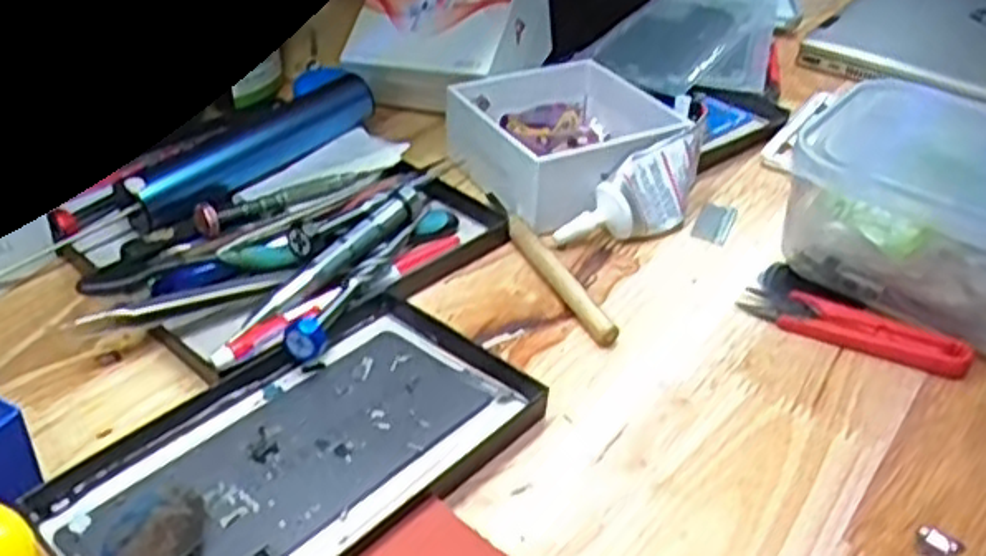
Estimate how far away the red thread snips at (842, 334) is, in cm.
43.7
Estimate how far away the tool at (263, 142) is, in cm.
49.4
